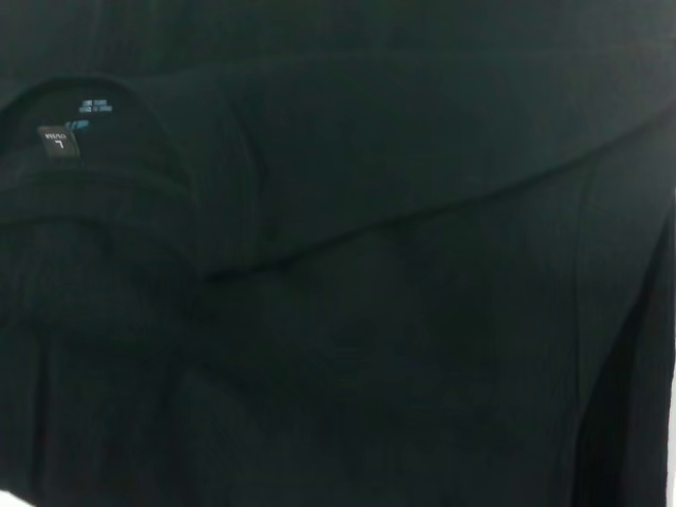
<question>Estimate the true distance between the point at (411, 465) and the point at (538, 377). In inches, please.</question>
<answer>2.0</answer>
<question>Verify: the point at (176, 216) has smaller depth from the camera than the point at (108, 449). True or false?</question>
<answer>False</answer>
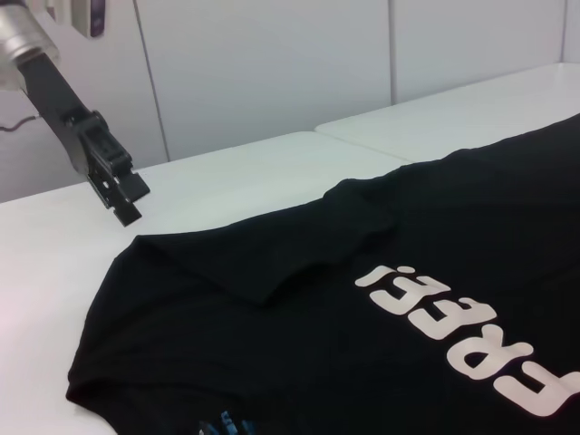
<question>Estimate the true distance between the point at (216, 97) and the point at (542, 389). In inches, please.</question>
<answer>27.5</answer>
<question>Verify: the point at (542, 389) has smaller depth from the camera than the point at (543, 186). True or false?</question>
<answer>True</answer>
